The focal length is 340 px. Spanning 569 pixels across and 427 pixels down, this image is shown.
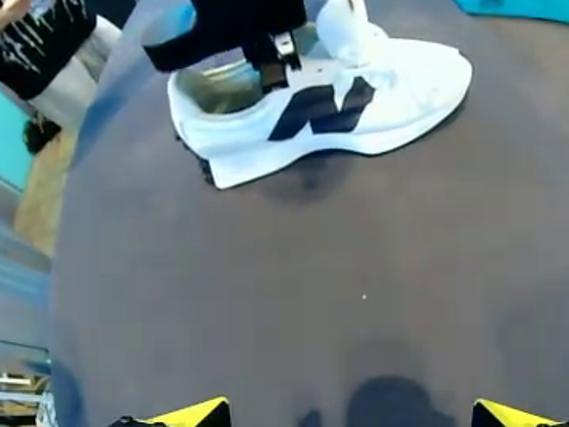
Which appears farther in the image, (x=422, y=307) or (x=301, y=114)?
(x=301, y=114)

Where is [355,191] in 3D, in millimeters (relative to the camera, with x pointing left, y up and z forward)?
(-64, 21, 303)

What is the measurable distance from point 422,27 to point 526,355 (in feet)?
1.394

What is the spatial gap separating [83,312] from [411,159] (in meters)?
0.397

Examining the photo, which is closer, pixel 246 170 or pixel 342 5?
pixel 342 5

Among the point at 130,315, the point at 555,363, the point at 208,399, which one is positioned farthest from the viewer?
the point at 130,315

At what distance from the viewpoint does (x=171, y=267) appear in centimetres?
32.4

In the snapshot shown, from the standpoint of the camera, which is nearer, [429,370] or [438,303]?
[429,370]

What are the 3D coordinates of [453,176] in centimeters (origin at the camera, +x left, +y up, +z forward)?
(-15.3, 3.9, 28.4)

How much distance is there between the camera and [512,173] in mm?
270

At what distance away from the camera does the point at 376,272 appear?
10.45 inches

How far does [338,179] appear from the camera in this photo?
313mm

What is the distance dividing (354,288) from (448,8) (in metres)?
0.451

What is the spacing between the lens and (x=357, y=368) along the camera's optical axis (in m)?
0.236

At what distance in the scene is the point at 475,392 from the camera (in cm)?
20.0

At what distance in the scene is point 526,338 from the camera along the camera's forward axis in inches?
8.06

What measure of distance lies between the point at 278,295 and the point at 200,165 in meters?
0.178

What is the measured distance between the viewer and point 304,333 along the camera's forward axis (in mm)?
260

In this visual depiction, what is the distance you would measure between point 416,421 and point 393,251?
0.141 m

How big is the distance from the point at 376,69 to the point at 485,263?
7.45 inches

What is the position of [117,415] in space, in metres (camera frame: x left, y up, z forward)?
(0.188, -0.193, 0.276)

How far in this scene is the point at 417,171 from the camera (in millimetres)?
295

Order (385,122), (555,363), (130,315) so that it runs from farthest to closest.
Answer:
(130,315) > (385,122) > (555,363)
